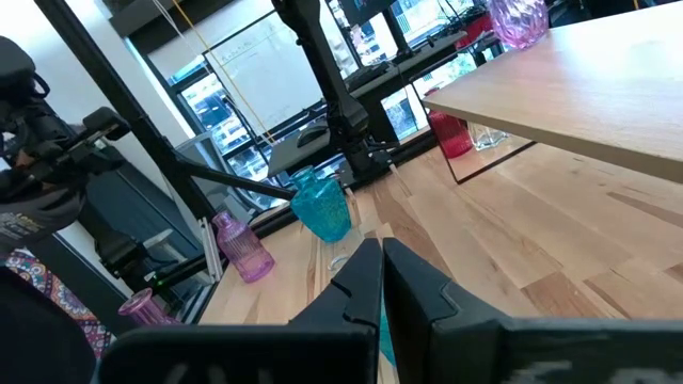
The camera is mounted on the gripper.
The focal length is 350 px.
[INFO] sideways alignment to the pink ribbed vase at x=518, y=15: Right 19.4 cm.
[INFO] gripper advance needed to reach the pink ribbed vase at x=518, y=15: 36.9 cm.
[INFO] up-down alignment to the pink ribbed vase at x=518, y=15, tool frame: Up 11.0 cm.
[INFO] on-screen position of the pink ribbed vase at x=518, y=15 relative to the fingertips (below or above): Above.
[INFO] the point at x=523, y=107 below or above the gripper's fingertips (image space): Above.
